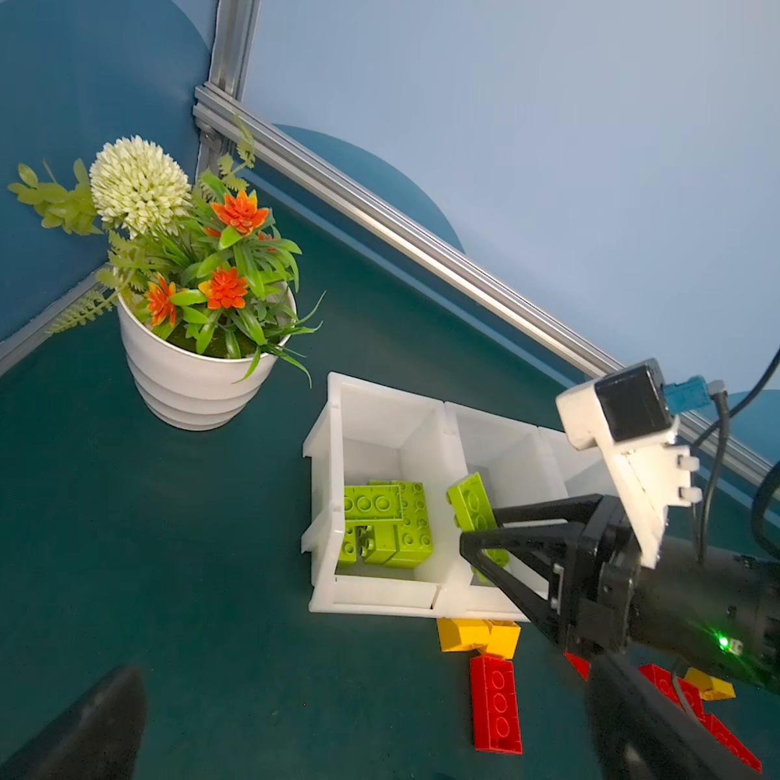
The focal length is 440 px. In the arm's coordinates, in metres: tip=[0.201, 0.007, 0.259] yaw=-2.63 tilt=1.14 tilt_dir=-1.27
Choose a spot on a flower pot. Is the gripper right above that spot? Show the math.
Flower pot: at (194, 391)
Going straight down, the gripper lands at: (192, 742)
Error right in the image ≈ -0.049 m
Error up in the image ≈ 0.197 m
Image right, in the arm's axes = (cos(yaw), sin(yaw)) = (cos(-2.63), sin(-2.63)) = (-0.872, -0.490)
Image up, in the arm's axes = (-sin(yaw), cos(yaw)) = (0.490, -0.872)
Move = error right × image right + error up × image up = -0.049 × (-0.872, -0.490) + 0.197 × (0.490, -0.872) = (0.139, -0.148) m
Target = tip + move = (0.201, 0.007) + (0.139, -0.148) = (0.340, -0.141) m
Distance to move = √(0.139² + (-0.148)²) = 0.203 m
Lined up (within 0.02 m)? 0.203 ≥ 0.02, so no
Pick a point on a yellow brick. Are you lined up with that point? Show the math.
Yellow brick: at (462, 635)
Going straight down, the gripper lands at: (192, 742)
Error right in the image ≈ 0.197 m
Error up in the image ≈ 0.068 m
Image right, in the arm's axes = (cos(yaw), sin(yaw)) = (cos(-2.63), sin(-2.63)) = (-0.872, -0.490)
Image up, in the arm's axes = (-sin(yaw), cos(yaw)) = (0.490, -0.872)
Move = error right × image right + error up × image up = 0.197 × (-0.872, -0.490) + 0.068 × (0.490, -0.872) = (-0.138, -0.156) m
Target = tip + move = (0.201, 0.007) + (-0.138, -0.156) = (0.063, -0.149) m
Distance to move = √((-0.138)² + (-0.156)²) = 0.208 m
Lined up (within 0.02 m)? 0.208 ≥ 0.02, so no
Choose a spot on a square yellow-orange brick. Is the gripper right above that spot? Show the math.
Square yellow-orange brick: at (506, 632)
Going straight down, the gripper lands at: (192, 742)
Error right in the image ≈ 0.246 m
Error up in the image ≈ 0.074 m
Image right, in the arm's axes = (cos(yaw), sin(yaw)) = (cos(-2.63), sin(-2.63)) = (-0.872, -0.490)
Image up, in the arm's axes = (-sin(yaw), cos(yaw)) = (0.490, -0.872)
Move = error right × image right + error up × image up = 0.246 × (-0.872, -0.490) + 0.074 × (0.490, -0.872) = (-0.178, -0.185) m
Target = tip + move = (0.201, 0.007) + (-0.178, -0.185) = (0.023, -0.178) m
Distance to move = √((-0.178)² + (-0.185)²) = 0.257 m
Lined up (within 0.02 m)? 0.257 ≥ 0.02, so no
